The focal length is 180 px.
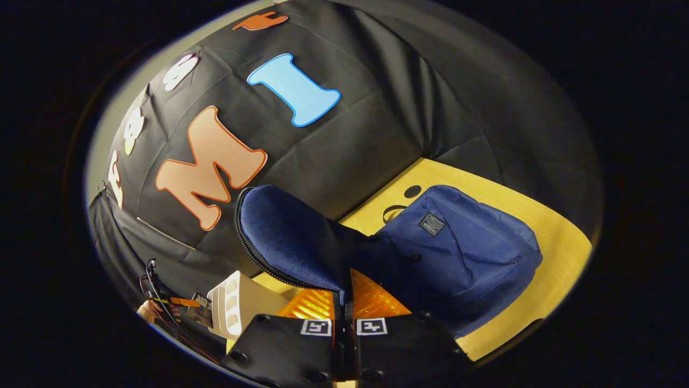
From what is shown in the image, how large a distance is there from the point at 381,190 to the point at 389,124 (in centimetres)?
27.3

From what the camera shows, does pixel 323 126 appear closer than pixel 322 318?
No

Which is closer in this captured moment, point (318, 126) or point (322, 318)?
point (322, 318)

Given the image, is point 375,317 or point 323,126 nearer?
point 375,317

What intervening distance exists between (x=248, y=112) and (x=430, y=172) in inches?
24.99

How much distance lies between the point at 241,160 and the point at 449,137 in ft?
2.587

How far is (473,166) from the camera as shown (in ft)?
1.799

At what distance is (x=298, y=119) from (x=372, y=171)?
0.312 meters

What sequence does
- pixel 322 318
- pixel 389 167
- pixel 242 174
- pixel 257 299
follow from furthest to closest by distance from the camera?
pixel 389 167
pixel 242 174
pixel 257 299
pixel 322 318

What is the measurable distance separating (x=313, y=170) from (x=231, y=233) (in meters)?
0.417

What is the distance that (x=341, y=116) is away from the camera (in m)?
0.484

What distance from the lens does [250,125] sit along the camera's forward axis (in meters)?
0.424

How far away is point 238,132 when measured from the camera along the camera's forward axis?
420 mm

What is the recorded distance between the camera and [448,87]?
48.4 cm

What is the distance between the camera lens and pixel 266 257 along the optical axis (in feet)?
0.295

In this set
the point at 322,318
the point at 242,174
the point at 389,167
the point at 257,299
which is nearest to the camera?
the point at 322,318

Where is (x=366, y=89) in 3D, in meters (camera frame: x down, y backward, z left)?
(-0.412, -0.467, -0.075)

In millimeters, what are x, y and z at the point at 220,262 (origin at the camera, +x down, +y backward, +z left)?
(338, -610, 581)

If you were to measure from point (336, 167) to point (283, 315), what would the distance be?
0.507 meters

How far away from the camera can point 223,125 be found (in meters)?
0.395

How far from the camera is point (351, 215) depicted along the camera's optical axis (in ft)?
1.985

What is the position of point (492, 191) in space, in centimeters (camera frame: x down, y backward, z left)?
(-2.1, -31.5, -37.1)

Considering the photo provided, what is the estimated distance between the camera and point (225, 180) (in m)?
0.457
